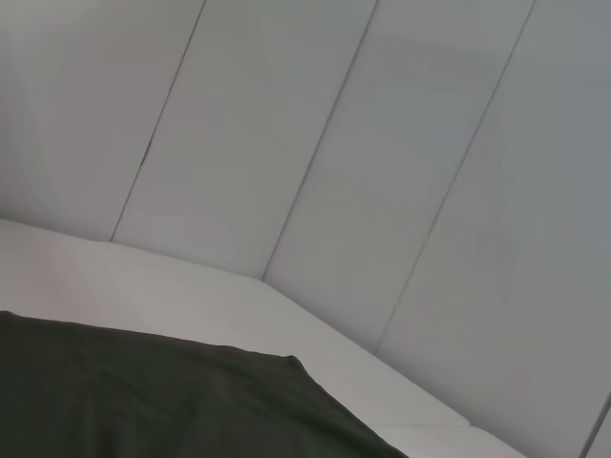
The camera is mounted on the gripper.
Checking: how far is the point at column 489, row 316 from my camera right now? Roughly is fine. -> That's 100 cm.
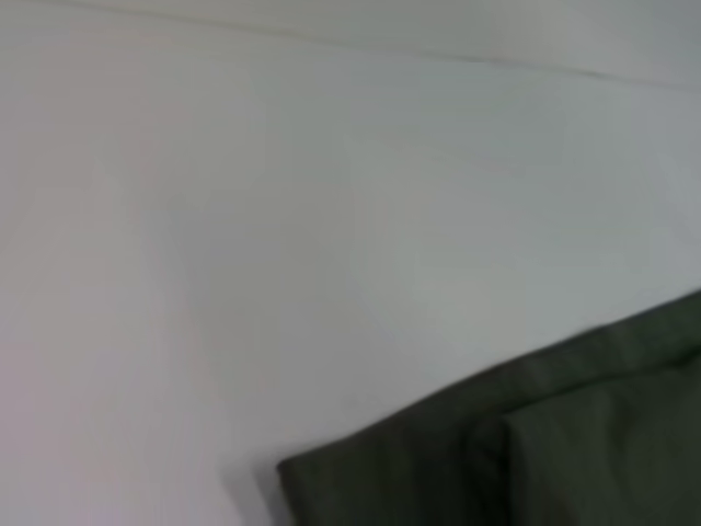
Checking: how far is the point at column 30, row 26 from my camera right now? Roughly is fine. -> That's 31 cm.
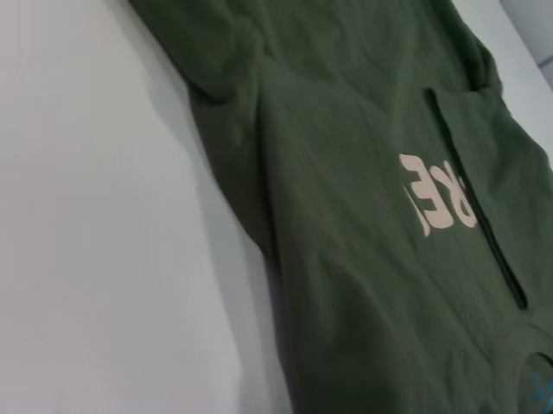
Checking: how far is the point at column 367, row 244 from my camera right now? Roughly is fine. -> That's 24 cm.
